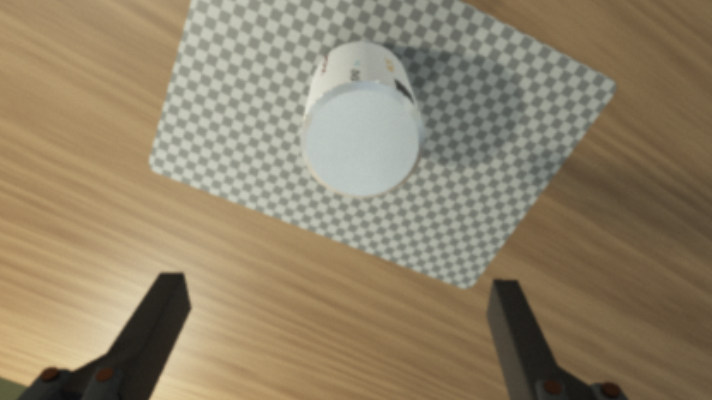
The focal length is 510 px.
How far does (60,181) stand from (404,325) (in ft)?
1.13

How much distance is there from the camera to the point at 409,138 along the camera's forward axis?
296mm

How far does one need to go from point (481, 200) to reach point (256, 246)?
20.6cm

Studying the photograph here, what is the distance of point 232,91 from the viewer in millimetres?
395

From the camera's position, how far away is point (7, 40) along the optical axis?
376 mm

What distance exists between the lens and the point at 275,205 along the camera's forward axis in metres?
0.44

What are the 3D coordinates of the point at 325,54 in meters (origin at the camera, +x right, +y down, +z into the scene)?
(-0.023, -0.108, 0.382)

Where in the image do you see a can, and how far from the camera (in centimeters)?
[361, 122], 29.2 centimeters

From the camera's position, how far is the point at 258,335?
518 mm

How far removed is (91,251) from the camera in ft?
1.53

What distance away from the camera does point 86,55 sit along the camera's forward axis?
38.1cm

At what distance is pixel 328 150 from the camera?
29.9 centimetres

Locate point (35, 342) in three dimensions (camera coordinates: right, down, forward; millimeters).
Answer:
(-337, 150, 521)
